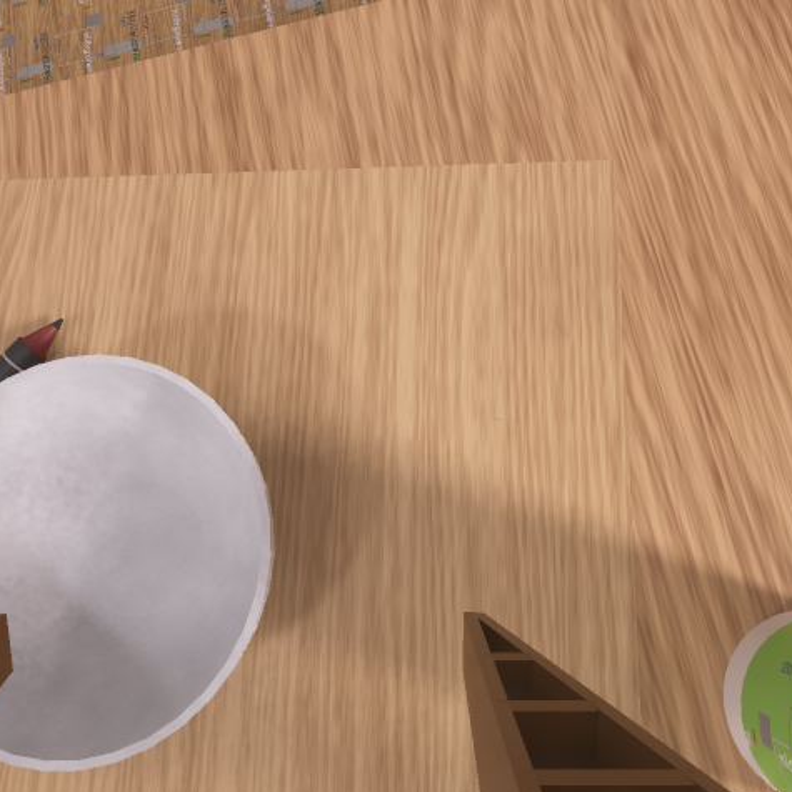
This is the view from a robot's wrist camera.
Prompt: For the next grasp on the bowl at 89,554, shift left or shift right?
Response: left

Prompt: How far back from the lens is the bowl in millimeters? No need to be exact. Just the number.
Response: 263

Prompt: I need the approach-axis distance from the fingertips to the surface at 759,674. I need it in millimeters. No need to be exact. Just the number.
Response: 95

